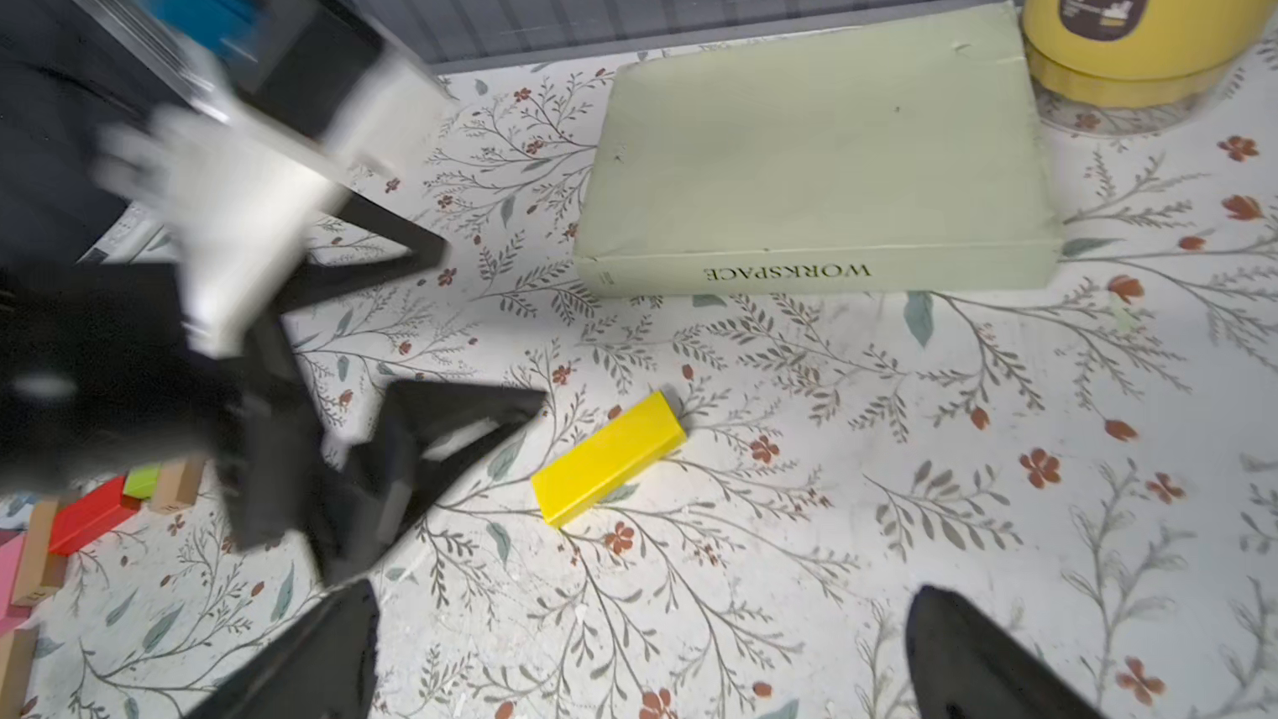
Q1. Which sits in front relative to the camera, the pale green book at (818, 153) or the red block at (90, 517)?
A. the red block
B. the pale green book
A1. B. the pale green book

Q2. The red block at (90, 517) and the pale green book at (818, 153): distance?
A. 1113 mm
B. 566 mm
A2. B. 566 mm

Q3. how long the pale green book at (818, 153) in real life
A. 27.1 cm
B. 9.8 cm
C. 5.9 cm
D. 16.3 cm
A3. A. 27.1 cm

